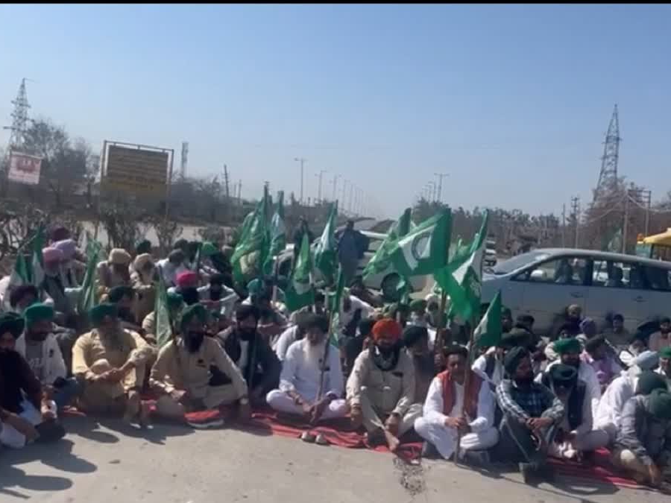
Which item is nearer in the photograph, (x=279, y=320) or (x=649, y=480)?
(x=649, y=480)

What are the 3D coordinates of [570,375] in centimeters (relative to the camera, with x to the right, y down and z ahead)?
(205, 109, 714)

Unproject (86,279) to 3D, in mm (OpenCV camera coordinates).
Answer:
(-2701, 307, 9091)

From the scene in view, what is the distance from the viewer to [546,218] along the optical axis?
55.5 metres

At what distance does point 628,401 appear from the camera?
700 centimetres

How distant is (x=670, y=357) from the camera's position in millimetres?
7901

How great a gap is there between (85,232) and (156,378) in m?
9.53

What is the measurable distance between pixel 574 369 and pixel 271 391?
2.83 meters

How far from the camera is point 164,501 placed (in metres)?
5.45

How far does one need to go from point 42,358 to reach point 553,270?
8.21m

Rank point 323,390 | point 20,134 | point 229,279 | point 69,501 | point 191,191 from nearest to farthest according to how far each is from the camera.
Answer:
point 69,501, point 323,390, point 229,279, point 191,191, point 20,134

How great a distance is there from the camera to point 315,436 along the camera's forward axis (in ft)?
23.1

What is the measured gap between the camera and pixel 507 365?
272 inches

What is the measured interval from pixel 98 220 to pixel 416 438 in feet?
43.8

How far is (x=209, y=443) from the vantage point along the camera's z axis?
22.1ft

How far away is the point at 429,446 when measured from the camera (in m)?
6.92

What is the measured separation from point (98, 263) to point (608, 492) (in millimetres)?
6568

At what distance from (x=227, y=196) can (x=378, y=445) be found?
3955 centimetres

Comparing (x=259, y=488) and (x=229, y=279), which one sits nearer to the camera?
(x=259, y=488)

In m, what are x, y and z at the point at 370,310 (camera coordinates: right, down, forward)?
(0.46, 0.76, 10.71)

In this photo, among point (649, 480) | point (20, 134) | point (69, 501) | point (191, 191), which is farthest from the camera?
point (20, 134)

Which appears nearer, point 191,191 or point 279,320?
point 279,320

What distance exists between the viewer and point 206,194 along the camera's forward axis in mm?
48932
